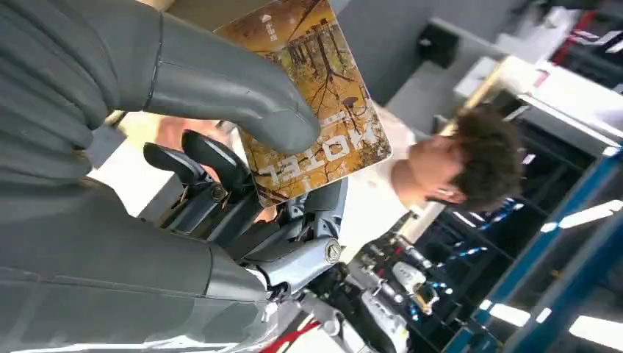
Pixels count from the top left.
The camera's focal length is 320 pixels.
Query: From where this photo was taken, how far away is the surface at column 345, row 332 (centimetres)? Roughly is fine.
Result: 165 centimetres
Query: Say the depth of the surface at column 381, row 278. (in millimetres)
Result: 4048 millimetres
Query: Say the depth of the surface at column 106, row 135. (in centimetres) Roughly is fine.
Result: 45 centimetres
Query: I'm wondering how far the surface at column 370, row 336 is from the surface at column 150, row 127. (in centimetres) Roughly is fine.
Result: 162 centimetres
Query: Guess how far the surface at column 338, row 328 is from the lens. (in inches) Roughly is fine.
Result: 65 inches
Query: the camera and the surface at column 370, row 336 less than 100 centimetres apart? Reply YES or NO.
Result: NO
